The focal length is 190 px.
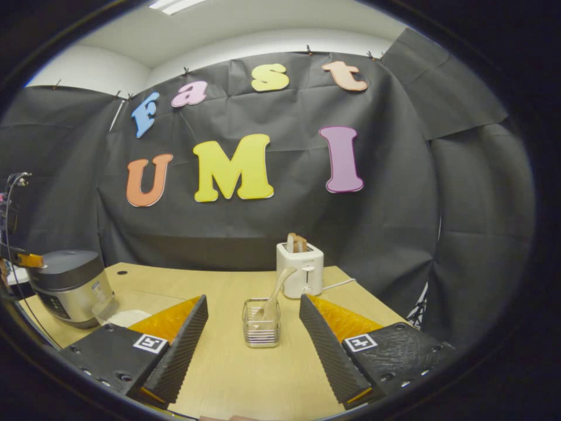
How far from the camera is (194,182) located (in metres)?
0.809

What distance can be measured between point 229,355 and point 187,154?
3.021 ft

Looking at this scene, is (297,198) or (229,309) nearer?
(229,309)

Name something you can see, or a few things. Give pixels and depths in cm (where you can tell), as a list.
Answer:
- wire chopstick holder [260,323]
- wooden table [229,374]
- white toaster [301,270]: 53.2 cm
- wooden spoon [278,289]
- rice cooker [69,285]

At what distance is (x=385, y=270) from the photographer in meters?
0.713

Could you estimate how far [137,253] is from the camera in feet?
2.681

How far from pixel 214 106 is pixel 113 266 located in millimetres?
1148

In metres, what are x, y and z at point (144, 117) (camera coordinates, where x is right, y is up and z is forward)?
(-0.811, 0.705, 0.851)

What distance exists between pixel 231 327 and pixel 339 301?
0.335 m

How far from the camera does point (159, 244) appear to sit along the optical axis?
801 millimetres

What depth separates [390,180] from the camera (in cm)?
72.0

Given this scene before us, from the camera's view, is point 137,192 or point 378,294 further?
point 137,192

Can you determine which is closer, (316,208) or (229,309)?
(229,309)

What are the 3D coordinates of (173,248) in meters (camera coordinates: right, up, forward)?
(-0.509, -0.201, 0.799)

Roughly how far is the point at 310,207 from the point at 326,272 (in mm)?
318

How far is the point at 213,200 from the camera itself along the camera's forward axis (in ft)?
2.617

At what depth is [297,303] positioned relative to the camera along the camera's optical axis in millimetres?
519

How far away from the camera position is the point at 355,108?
0.708 m
